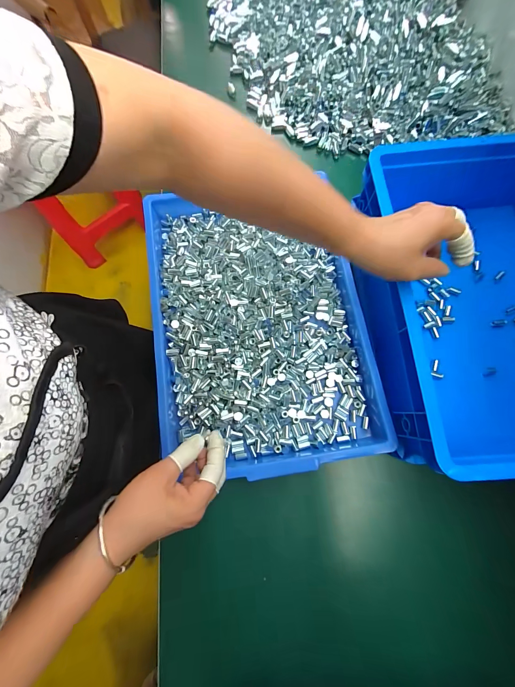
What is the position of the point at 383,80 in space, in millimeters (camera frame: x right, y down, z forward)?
(221, -459, 478)

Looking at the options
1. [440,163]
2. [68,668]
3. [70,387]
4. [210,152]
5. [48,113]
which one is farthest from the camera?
[68,668]

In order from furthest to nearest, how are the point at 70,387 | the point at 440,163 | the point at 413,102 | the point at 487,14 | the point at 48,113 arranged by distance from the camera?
the point at 487,14
the point at 413,102
the point at 440,163
the point at 70,387
the point at 48,113

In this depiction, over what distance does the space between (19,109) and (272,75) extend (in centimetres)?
56.5

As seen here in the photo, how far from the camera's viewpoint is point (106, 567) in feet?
0.746

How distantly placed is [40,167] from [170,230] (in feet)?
1.023

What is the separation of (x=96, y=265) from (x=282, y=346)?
1.252m

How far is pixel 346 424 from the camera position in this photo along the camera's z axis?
0.379 metres

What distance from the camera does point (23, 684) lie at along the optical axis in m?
0.203

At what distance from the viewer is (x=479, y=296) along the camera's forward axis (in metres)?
0.419

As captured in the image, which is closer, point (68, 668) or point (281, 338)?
point (281, 338)

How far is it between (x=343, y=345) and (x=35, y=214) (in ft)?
4.539

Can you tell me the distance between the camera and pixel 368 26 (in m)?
0.477

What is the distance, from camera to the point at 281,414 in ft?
1.235

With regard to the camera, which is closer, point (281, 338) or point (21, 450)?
point (21, 450)

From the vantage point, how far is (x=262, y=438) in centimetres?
37.0

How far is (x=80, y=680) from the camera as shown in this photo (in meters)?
1.062

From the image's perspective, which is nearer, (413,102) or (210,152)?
(210,152)

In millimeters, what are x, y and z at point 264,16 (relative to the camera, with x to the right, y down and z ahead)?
(14, -645, 541)

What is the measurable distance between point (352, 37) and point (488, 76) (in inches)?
9.77

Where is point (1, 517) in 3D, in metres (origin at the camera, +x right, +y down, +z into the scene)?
(-0.131, 0.089, 0.140)

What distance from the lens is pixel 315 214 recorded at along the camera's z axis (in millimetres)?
239

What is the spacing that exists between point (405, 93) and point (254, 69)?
0.933ft
